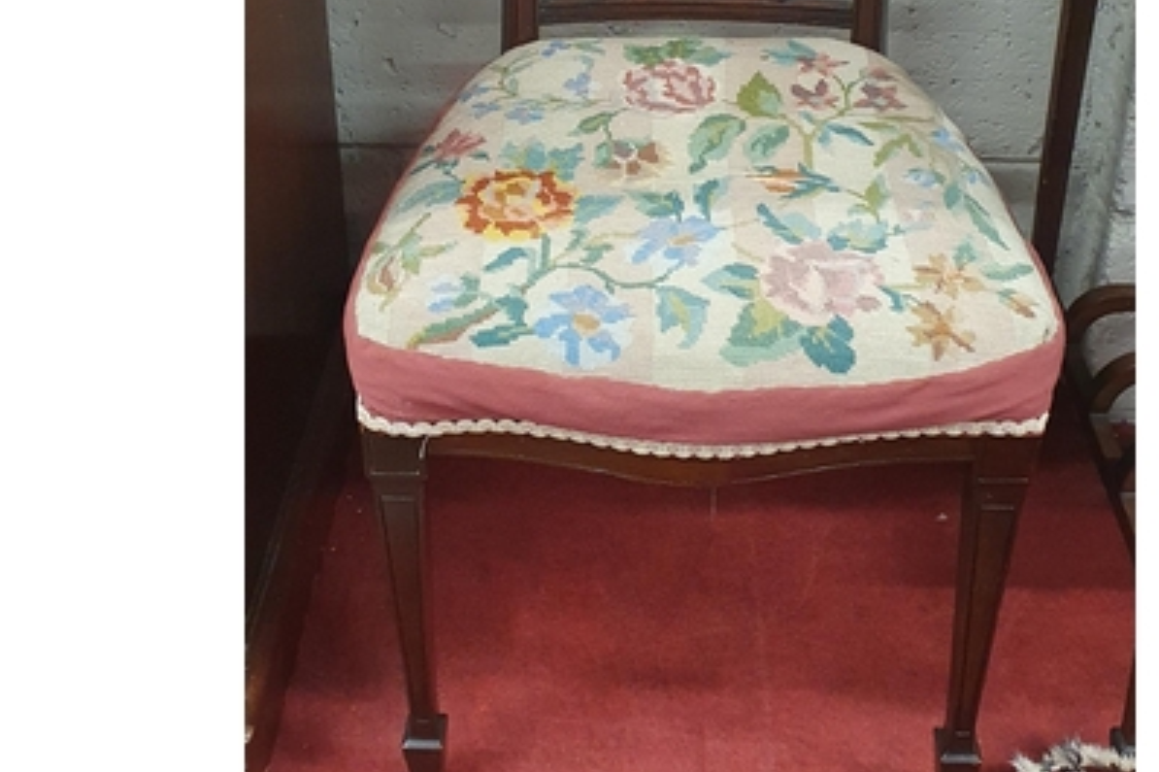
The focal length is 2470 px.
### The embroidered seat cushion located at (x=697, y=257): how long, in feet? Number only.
1.4

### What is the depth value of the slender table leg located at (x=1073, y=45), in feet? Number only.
6.5

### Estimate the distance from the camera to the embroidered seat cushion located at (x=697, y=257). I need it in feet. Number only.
5.3

